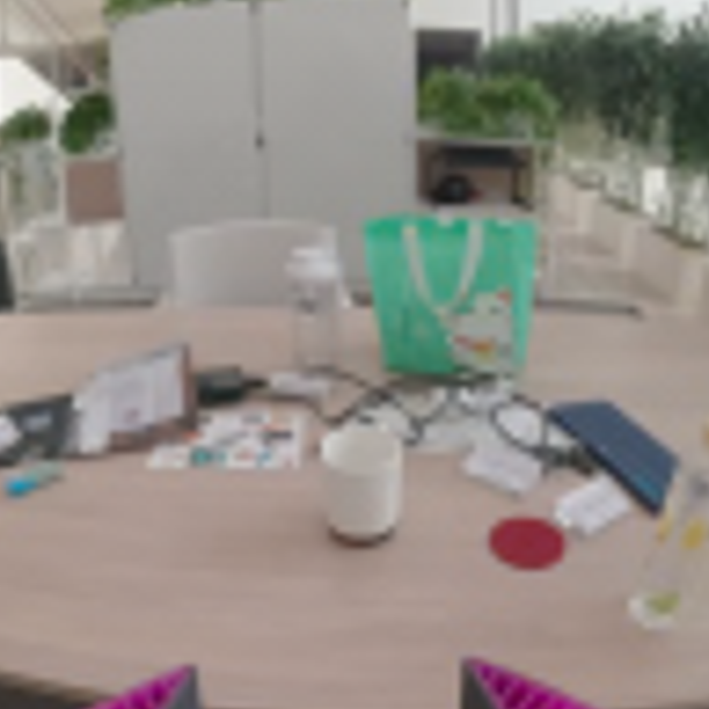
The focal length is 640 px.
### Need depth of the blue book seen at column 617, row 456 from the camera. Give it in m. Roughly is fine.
0.82

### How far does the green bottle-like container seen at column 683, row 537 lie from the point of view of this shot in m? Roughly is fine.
0.50

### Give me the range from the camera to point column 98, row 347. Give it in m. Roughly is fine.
1.23

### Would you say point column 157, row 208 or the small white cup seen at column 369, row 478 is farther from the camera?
point column 157, row 208

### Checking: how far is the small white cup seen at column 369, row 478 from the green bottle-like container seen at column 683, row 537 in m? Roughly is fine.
0.32

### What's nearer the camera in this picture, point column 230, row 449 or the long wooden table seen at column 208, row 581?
long wooden table seen at column 208, row 581

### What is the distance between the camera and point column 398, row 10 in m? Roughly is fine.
2.92

